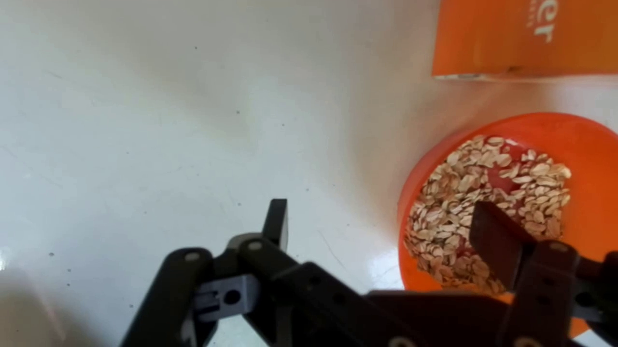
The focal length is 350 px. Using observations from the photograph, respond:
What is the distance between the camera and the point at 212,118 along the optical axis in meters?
0.196

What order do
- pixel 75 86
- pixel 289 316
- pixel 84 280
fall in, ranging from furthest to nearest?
pixel 84 280 > pixel 75 86 > pixel 289 316

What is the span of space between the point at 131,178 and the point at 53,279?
87 millimetres

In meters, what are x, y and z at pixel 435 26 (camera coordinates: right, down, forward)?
(0.064, -0.078, 0.185)

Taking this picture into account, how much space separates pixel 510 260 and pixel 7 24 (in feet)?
0.873

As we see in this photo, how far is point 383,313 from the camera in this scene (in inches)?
3.04

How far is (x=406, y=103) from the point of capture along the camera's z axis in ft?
0.641

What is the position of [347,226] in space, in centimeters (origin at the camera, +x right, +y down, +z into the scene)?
(2.1, 3.1, 21.3)

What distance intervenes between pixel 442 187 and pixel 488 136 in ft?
0.119

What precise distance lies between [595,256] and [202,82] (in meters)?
0.231

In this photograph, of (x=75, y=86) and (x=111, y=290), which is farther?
(x=111, y=290)

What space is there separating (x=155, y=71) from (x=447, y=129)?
0.163 m

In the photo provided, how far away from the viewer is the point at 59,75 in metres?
0.192

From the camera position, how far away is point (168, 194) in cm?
20.7

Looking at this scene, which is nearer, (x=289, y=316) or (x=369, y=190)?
(x=289, y=316)

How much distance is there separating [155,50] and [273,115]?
0.071m

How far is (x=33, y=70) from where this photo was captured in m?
0.192

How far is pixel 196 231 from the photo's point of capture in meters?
0.213

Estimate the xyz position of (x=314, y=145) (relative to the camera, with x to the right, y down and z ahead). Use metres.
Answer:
(0.001, -0.017, 0.201)

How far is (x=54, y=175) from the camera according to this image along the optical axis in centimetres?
20.4

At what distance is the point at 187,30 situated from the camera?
187 millimetres

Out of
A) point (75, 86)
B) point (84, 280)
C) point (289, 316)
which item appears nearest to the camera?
point (289, 316)

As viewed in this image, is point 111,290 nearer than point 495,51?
No
